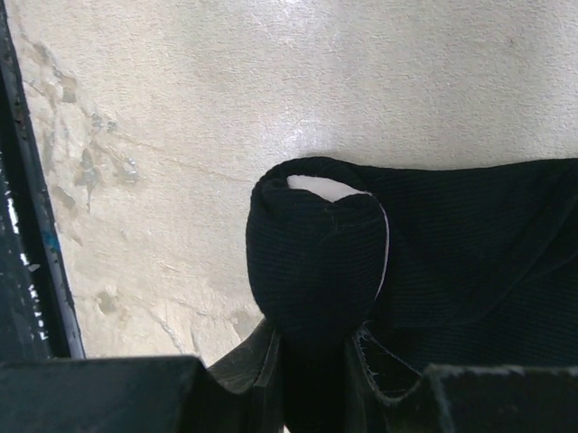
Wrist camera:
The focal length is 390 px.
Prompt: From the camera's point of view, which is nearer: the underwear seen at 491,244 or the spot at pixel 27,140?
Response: the underwear seen at 491,244

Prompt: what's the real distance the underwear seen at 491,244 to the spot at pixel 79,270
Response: 19.7 centimetres

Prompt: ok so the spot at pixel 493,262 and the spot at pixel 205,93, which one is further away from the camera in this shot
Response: the spot at pixel 205,93

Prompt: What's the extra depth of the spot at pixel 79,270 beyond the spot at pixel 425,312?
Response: 7.6 centimetres

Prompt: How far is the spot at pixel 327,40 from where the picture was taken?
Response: 13.4 centimetres

